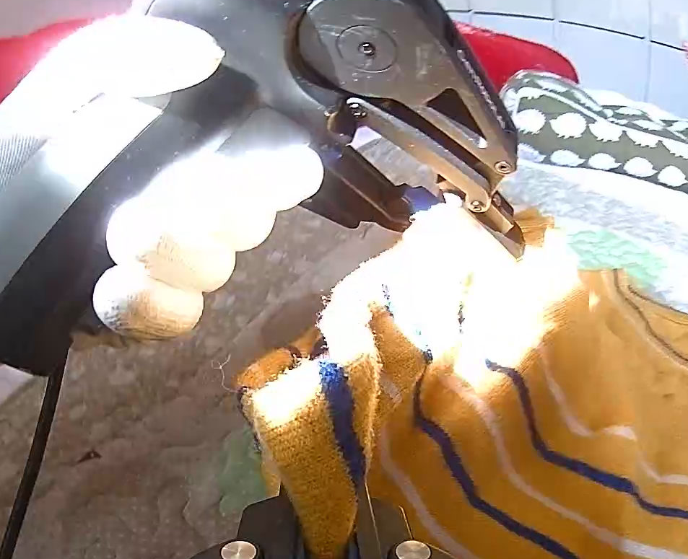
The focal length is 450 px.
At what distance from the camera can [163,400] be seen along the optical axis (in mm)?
229

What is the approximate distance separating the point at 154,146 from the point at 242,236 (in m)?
0.031

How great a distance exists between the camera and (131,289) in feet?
0.281

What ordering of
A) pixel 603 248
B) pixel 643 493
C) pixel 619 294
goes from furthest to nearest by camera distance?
pixel 603 248 → pixel 619 294 → pixel 643 493

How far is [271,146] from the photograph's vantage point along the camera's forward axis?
11.2 centimetres

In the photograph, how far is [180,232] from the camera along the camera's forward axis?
0.307ft

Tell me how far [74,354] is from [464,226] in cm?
25.7

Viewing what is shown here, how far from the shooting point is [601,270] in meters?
0.290

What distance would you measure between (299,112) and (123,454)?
0.182m

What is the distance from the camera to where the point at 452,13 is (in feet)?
6.206

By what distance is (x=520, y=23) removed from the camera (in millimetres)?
1702

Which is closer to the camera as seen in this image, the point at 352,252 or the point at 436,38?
the point at 436,38

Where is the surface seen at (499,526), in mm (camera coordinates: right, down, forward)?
(59, 88, 137)

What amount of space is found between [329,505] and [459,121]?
124mm

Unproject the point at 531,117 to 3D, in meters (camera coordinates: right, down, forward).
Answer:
(0.231, -0.207, 0.491)

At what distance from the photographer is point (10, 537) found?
0.140m

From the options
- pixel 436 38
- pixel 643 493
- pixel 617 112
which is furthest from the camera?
pixel 617 112

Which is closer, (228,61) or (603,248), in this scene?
(228,61)

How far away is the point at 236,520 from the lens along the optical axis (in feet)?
0.551

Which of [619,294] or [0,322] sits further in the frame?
[619,294]

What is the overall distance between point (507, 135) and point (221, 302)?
0.230 m

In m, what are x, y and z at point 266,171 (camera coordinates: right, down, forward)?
(-0.019, -0.028, 0.111)
